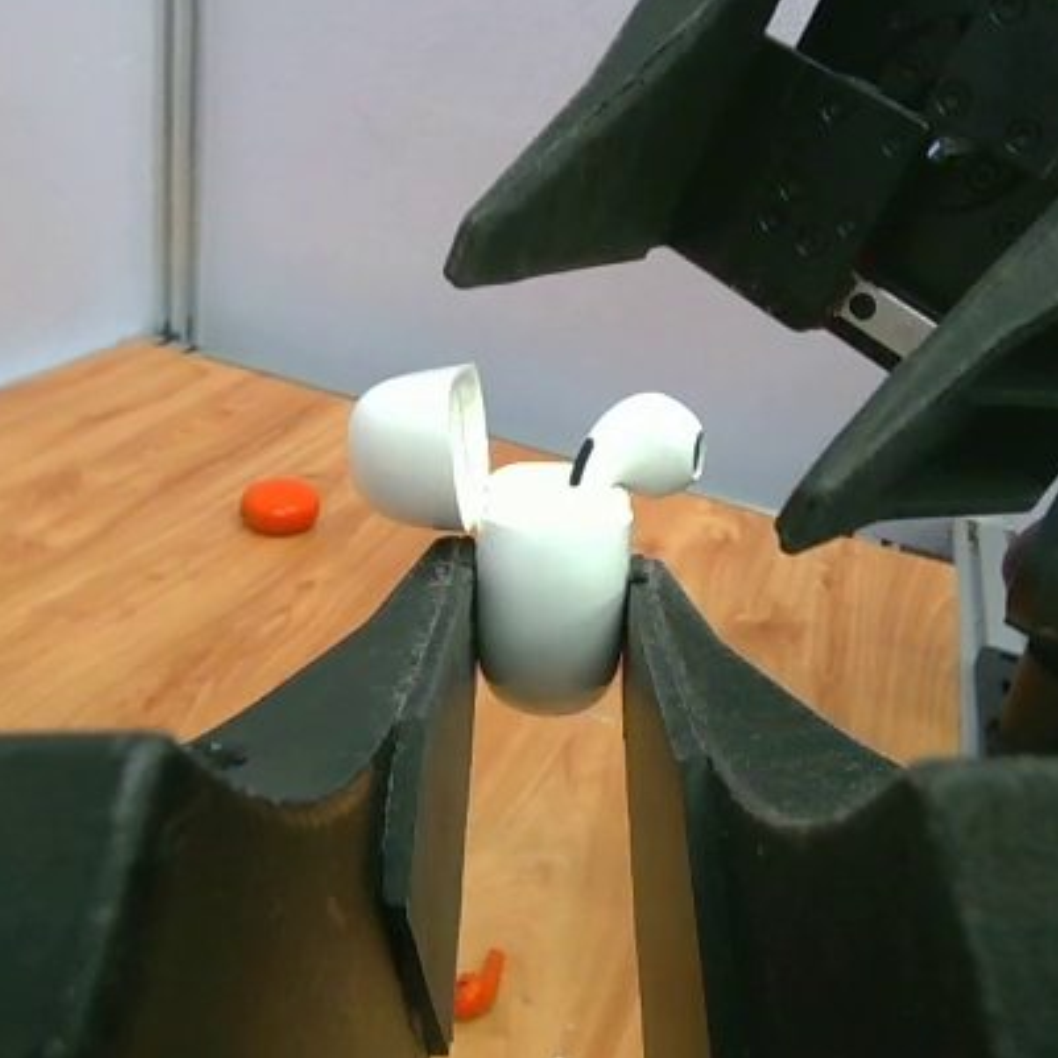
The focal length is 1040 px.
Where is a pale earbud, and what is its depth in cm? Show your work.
Location: (639, 447)
Endpoints: (590, 434), (702, 452)
Size in the image = sqrt((702 - 590)**2 + (452 - 434)**2) = 113 px
True size ~ 1.7 cm
Distance from the camera = focal length * true size / size in the image = 1040 * 1.7 / 113 = 15.6 cm
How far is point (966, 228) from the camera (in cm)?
20.8
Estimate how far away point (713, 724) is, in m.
0.084
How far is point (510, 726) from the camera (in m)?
0.508
